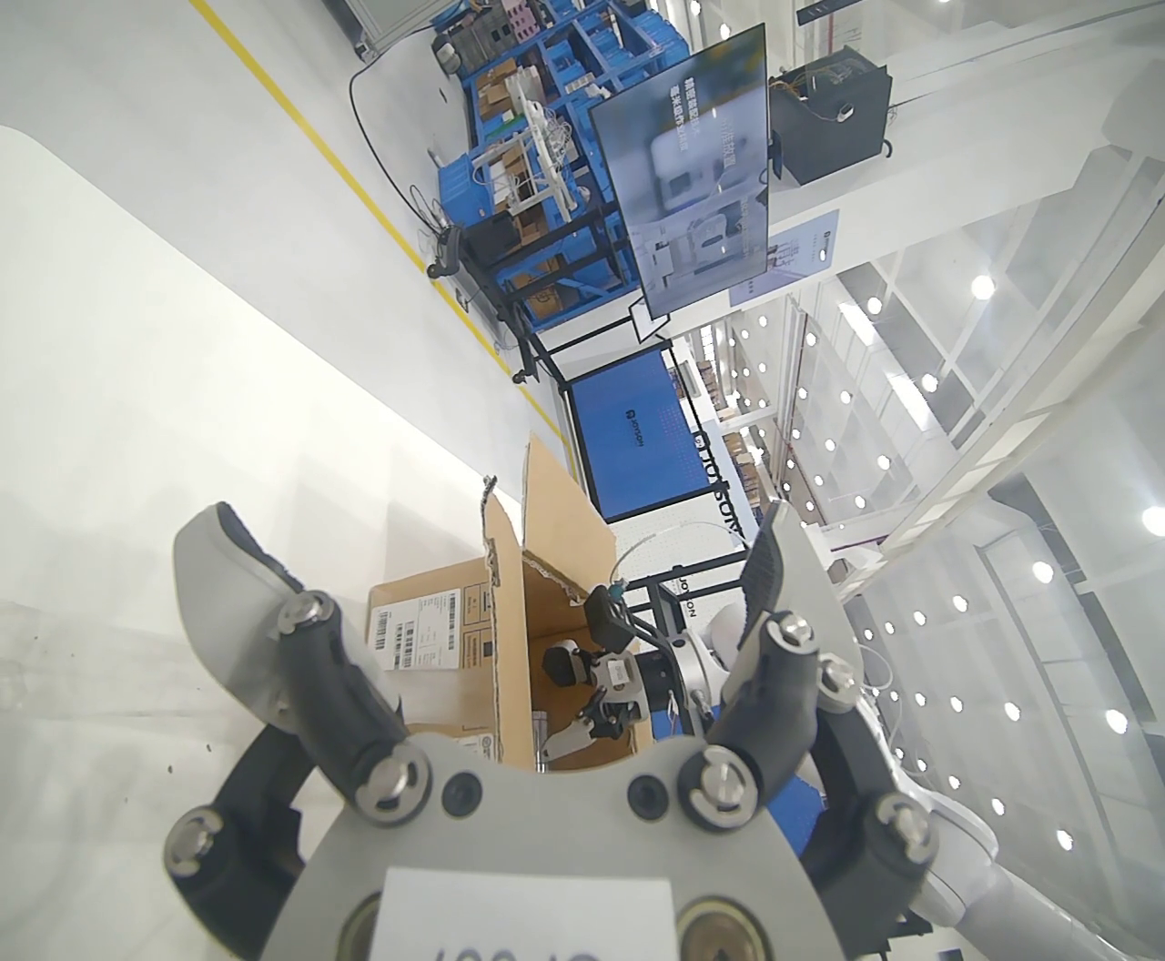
How far does the large dark screen near x=691, y=174 sit from the blue display panel near x=636, y=429? Roughly is fine. roughly 1.9 meters
Please work out how wide the large dark screen near x=691, y=174 is. Roughly is fine. roughly 0.8 meters
Camera-to-large dark screen near x=691, y=174 range? Roughly is fine. roughly 2.2 meters
Find the depth of the blue display panel near x=636, y=429. Roughly is fine. roughly 3.8 meters
